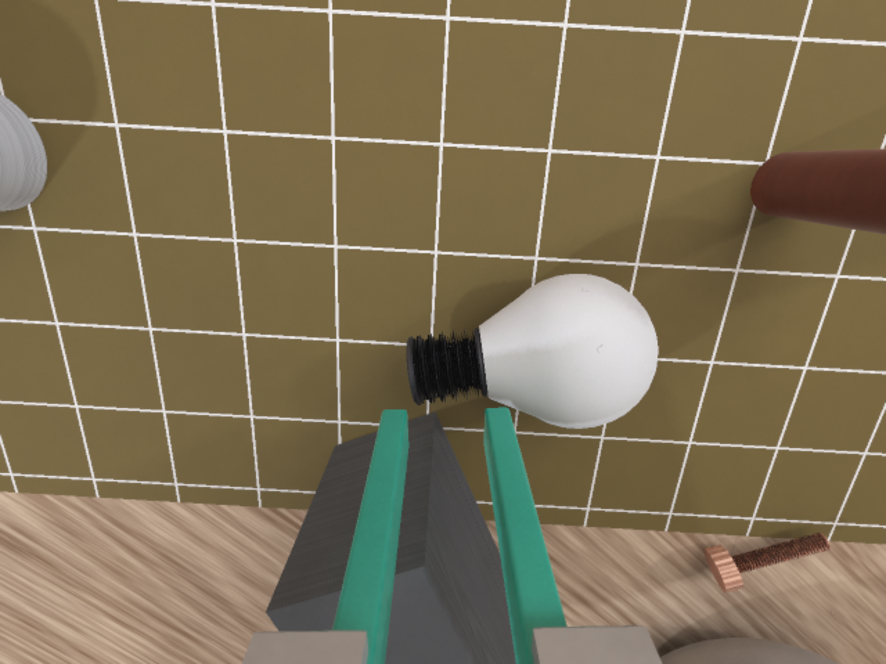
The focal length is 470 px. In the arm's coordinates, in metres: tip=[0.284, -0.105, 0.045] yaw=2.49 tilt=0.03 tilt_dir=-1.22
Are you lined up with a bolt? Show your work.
Bolt: at (759, 558)
Spot straight below the gripper: (447, 365)
Offset right in the image ≈ 0.142 m
Offset up in the image ≈ -0.093 m
Image right, in the arm's axes = (cos(yaw), sin(yaw)) = (cos(2.49), sin(2.49)) = (-0.795, 0.606)
Image up, in the arm's axes = (-sin(yaw), cos(yaw)) = (-0.606, -0.795)
Move = offset right × image right + offset up × image up = 0.142 × (-0.795, 0.606) + (-0.093) × (-0.606, -0.795) = (-0.057, 0.160) m
Target = tip + move = (0.284, -0.105) + (-0.057, 0.160) = (0.227, 0.055) m
Length of the move = √((-0.057)² + 0.160²) = 0.170 m
Lined up (within 0.02 m)? 0.170 ≥ 0.02, so no
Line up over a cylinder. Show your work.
Cylinder: at (825, 188)
Spot straight below the gripper: (447, 365)
Offset right in the image ≈ 0.112 m
Offset up in the image ≈ 0.072 m
Image right, in the arm's axes = (cos(yaw), sin(yaw)) = (cos(2.49), sin(2.49)) = (-0.795, 0.606)
Image up, in the arm's axes = (-sin(yaw), cos(yaw)) = (-0.606, -0.795)
Move = offset right × image right + offset up × image up = 0.112 × (-0.795, 0.606) + 0.072 × (-0.606, -0.795) = (-0.133, 0.011) m
Target = tip + move = (0.284, -0.105) + (-0.133, 0.011) = (0.151, -0.094) m
Length of the move = √((-0.133)² + 0.011²) = 0.133 m
Lined up already (within 0.02 m)? 0.133 ≥ 0.02, so no
